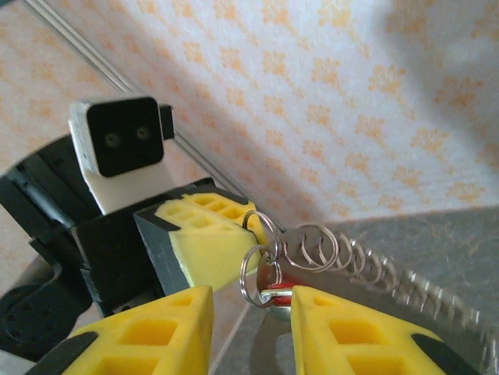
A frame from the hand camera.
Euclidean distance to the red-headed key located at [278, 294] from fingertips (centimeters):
3.9
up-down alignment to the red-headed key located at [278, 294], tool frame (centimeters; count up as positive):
-2.6
